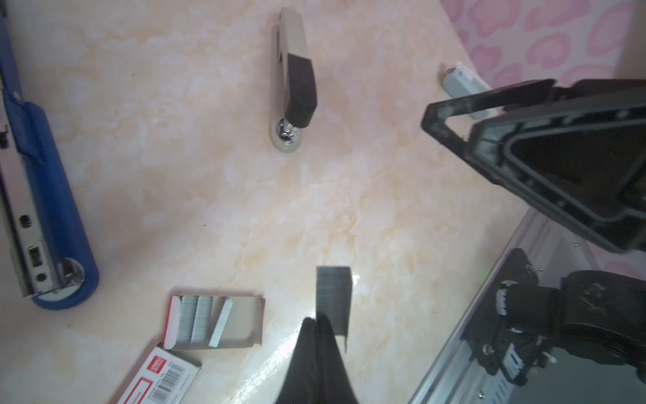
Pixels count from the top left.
the open tray @ column 216, row 323 depth (from camera) (cm)	20.2
pixel column 335, row 328 camera range (cm)	8.8
estimated depth of pixel column 364, row 93 (cm)	32.8
